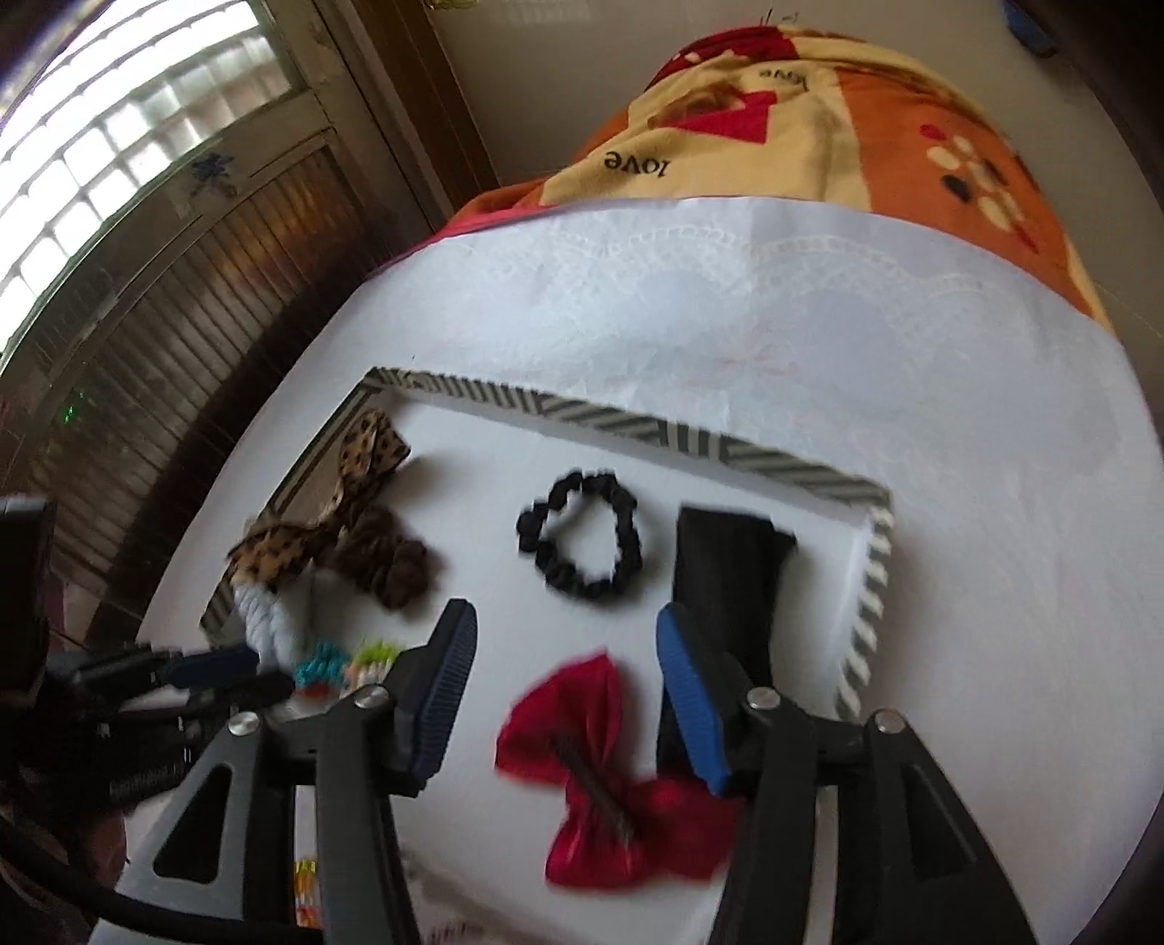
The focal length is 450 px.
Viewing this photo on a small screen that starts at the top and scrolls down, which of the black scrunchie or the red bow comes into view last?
The red bow.
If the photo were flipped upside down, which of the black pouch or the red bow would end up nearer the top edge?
The red bow.
